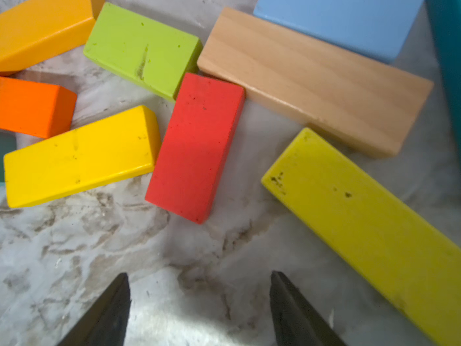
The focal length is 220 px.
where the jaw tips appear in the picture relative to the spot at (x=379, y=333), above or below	above
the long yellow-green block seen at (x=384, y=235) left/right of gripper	right
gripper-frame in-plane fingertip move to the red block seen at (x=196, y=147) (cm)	0.3 left, 4.8 up
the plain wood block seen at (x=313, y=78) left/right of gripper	right
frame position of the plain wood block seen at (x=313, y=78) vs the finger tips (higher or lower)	higher
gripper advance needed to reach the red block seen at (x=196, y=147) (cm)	2.9
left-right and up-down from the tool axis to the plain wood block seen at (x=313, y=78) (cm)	4.6 right, 7.5 up
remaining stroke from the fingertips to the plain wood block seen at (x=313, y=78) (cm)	3.3
